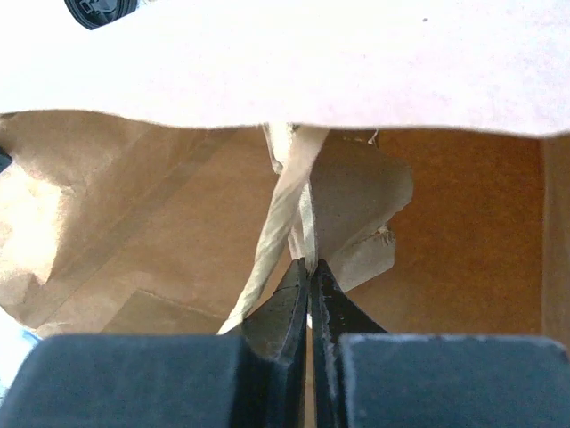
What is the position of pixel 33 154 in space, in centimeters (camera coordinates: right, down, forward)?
(-11.7, -2.8, 18.8)

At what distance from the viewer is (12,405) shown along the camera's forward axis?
0.03 metres

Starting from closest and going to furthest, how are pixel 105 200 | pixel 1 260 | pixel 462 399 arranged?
pixel 462 399 < pixel 1 260 < pixel 105 200

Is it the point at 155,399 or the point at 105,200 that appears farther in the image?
the point at 105,200

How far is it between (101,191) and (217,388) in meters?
0.23

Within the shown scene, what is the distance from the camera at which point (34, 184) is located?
0.655 feet

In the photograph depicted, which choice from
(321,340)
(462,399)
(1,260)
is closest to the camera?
(462,399)

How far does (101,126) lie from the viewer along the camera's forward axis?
0.22 meters

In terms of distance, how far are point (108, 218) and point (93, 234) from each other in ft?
0.05

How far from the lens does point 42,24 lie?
0.55 metres

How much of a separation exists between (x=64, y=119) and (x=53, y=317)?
4.61 inches

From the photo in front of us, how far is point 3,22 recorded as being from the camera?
54.9cm

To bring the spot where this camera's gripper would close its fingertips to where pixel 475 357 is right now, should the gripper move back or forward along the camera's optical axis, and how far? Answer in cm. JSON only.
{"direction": "back", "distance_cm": 11.8}

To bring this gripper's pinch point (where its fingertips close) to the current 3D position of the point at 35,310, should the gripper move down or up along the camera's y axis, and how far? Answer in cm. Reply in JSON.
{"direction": "down", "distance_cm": 3.6}

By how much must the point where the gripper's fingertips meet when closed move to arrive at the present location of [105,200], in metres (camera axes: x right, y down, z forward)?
(-0.122, -0.029, 0.101)

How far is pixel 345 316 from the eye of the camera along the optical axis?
0.09 metres

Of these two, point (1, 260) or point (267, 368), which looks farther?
point (1, 260)

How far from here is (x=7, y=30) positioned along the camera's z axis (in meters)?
0.56

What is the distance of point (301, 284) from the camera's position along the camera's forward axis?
0.11 m

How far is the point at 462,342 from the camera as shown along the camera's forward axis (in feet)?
0.10

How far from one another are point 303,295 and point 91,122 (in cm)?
17.0

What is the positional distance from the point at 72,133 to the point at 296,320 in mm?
174

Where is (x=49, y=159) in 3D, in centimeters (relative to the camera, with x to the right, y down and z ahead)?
(-11.5, -2.7, 19.7)

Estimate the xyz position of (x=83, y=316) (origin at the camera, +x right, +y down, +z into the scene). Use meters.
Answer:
(-0.119, 0.061, 0.235)

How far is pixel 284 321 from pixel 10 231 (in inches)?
7.42

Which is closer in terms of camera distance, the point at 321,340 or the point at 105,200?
the point at 321,340

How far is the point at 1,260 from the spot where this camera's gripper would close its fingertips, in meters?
0.17
